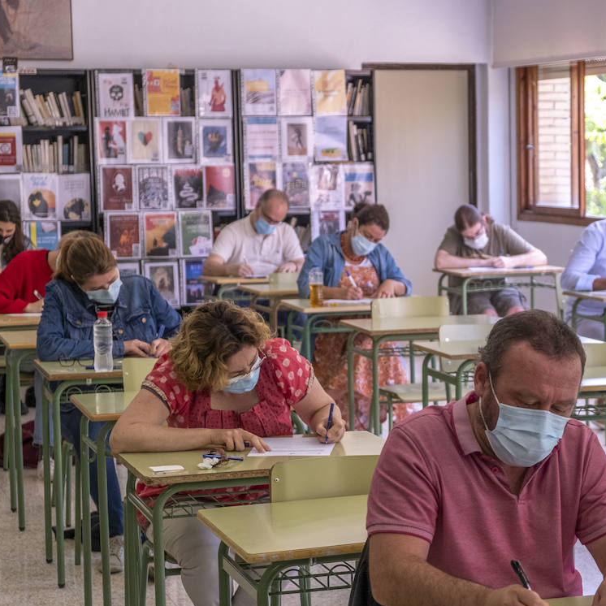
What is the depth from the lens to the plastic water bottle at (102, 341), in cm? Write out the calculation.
Opposite edges: (102, 310), (103, 371)
True size across the line of sight: about 22.0 cm
Apparent size = sqrt((103 - 102)^2 + (371 - 310)^2) = 61 px
Focal length: about 1310 px
Depth = focal length * true size / apparent size = 1310 * 22.0 / 61 = 472.5 cm
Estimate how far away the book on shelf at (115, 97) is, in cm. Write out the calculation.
Opposite edges: (115, 72), (115, 117)
True size across the line of sight: about 34.0 cm
Apparent size = 117 - 72 = 45 px
Depth = focal length * true size / apparent size = 1310 * 34.0 / 45 = 989.8 cm
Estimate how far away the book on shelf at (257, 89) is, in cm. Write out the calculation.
Opposite edges: (258, 68), (258, 115)
True size across the line of sight: about 36.8 cm
Apparent size = 115 - 68 = 47 px
Depth = focal length * true size / apparent size = 1310 * 36.8 / 47 = 1025.7 cm
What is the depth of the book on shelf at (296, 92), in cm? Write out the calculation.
Opposite edges: (294, 69), (294, 115)
True size across the line of sight: about 37.4 cm
Apparent size = 115 - 69 = 46 px
Depth = focal length * true size / apparent size = 1310 * 37.4 / 46 = 1065.1 cm
